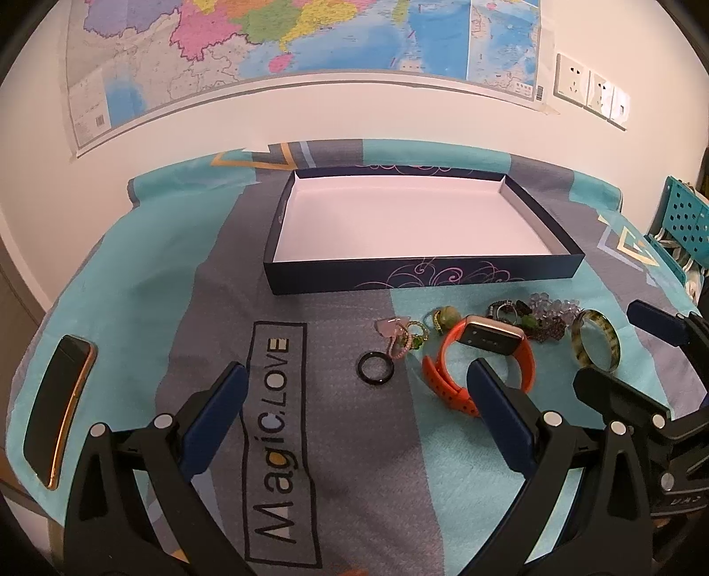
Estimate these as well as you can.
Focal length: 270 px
Is point 317,264 more remote from the camera than point 262,280? (Y/N) N
Is point 471,387 more remote from the camera than point 360,186? (Y/N) N
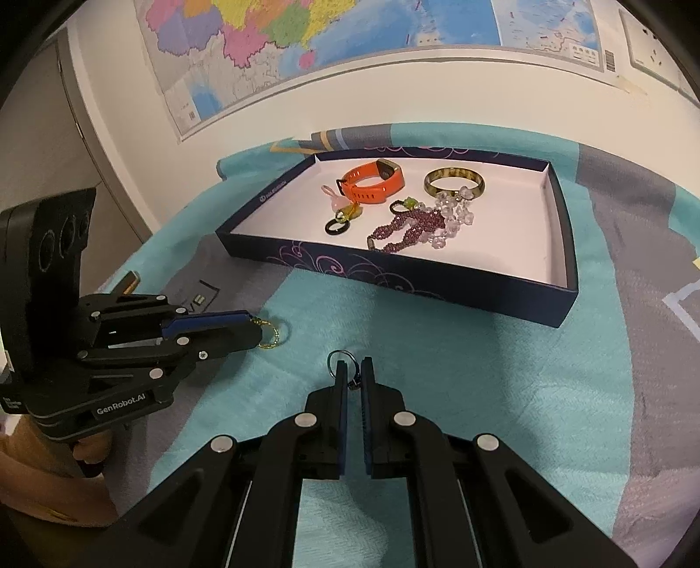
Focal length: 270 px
Is point 277,324 more remote from the camera than point 141,185? (Y/N) N
Is point 259,378 more remote from the camera than point 250,206? (Y/N) N
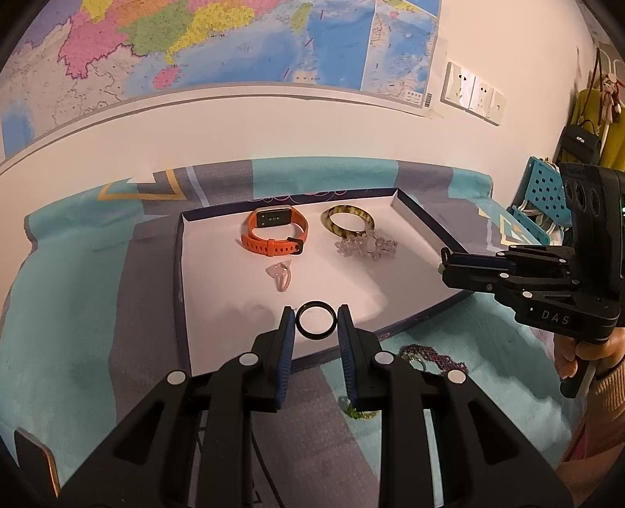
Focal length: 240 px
Is point 430,251 more remote from the camera than point 140,234? (Y/N) Y
Is point 437,255 more remote from the camera than point 464,216? (Y/N) N
